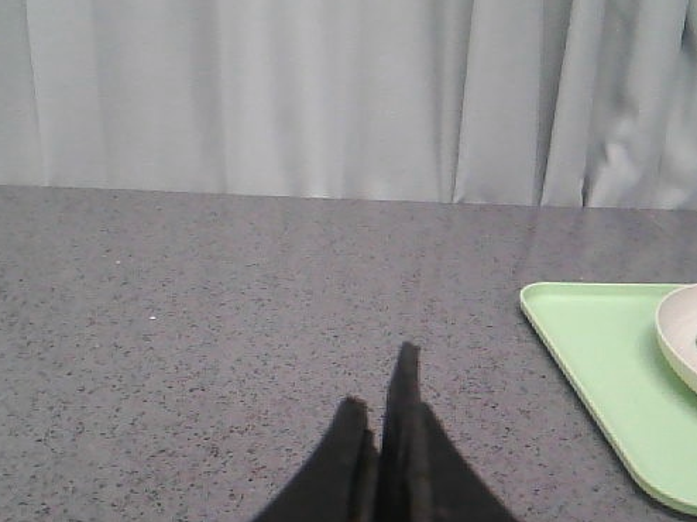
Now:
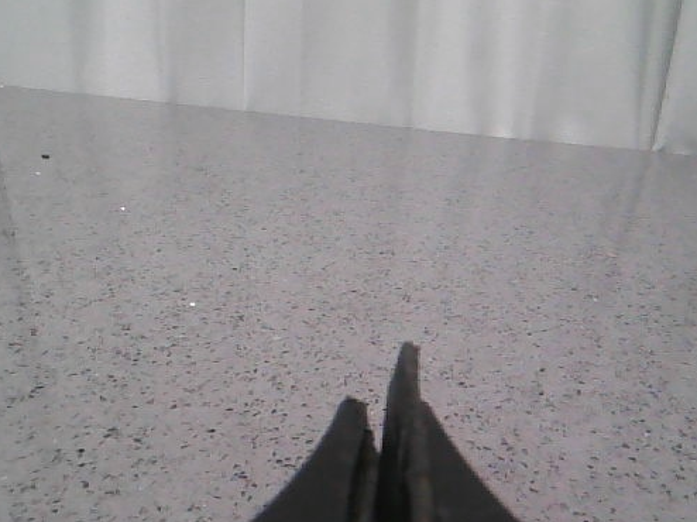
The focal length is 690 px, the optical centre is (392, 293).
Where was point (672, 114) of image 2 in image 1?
[467, 168]
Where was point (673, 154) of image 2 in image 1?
[471, 204]
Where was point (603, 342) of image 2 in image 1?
hidden
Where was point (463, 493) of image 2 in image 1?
on the gripper
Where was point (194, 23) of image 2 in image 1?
out of view
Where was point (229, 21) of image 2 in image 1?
[17, 95]
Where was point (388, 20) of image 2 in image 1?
[190, 90]
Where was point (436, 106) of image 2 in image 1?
[249, 169]
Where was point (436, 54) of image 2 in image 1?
[243, 120]
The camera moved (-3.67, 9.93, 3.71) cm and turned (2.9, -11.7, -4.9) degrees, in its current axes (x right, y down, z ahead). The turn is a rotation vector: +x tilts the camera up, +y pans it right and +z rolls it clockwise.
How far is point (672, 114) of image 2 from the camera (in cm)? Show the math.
Same point in image 1: (467, 168)
Lens distortion: small
With the camera's turn undone = (467, 168) rotated by (-2.9, 11.7, 4.9) degrees = (623, 212)
Parallax in y = 212 − 114 = 98 px
Pixels from centre = 212 − 293 = -81 px
Depth = (focal length × move down − pixels from centre × move ahead) / parallax = (690 × 9.93 − (-81) × 3.71) / 98 = (6851.7 − (-300.51)) / 98 = 7152.21 / 98 = 73.0 cm
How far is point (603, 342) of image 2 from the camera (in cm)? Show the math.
Same point in image 1: hidden, so can't triangulate
Depth by eye ≈ 33.4 cm
